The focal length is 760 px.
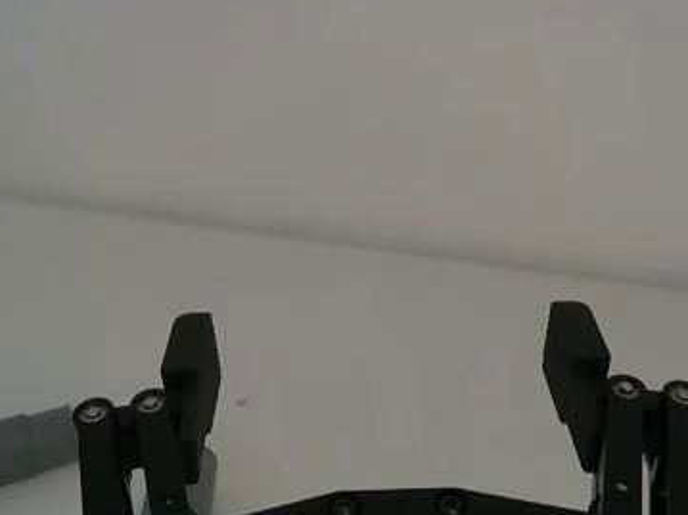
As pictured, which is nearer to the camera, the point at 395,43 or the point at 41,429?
the point at 41,429

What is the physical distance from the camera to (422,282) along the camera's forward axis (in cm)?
45.1

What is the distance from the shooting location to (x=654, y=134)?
0.430 metres

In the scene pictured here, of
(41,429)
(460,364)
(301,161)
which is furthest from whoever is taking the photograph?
(301,161)

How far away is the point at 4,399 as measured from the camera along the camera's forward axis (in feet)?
1.157

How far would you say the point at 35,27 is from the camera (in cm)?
46.6

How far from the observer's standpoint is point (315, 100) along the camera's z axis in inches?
18.11

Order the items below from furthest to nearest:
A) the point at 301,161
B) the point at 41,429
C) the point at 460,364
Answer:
the point at 301,161, the point at 460,364, the point at 41,429

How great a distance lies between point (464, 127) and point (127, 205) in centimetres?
23.9

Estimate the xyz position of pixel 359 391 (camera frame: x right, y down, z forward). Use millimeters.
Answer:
(8, 65, 367)

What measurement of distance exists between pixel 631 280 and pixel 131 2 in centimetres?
35.3

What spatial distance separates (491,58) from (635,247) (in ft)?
0.498

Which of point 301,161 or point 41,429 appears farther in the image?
point 301,161

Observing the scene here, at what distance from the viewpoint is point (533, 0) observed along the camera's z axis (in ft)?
1.331

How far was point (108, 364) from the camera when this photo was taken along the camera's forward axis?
37.5 cm

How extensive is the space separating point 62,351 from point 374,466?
0.170 meters

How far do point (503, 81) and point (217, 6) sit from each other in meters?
0.172

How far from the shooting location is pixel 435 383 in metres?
0.374

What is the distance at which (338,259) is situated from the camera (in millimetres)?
463

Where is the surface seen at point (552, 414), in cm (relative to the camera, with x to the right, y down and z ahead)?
(10.0, 7.5, 36.0)

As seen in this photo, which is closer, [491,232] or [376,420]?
[376,420]

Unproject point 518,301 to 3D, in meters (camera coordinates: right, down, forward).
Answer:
(0.102, 0.026, 0.441)

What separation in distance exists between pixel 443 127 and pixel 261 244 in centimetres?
13.3
